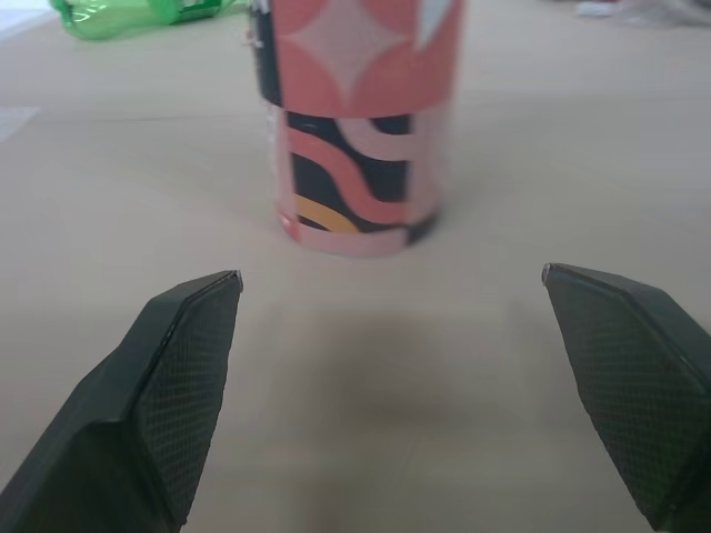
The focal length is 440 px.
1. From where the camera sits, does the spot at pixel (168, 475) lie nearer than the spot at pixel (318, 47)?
yes
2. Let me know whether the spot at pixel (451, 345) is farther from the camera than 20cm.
no
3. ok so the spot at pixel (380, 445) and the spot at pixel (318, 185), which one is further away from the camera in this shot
the spot at pixel (318, 185)
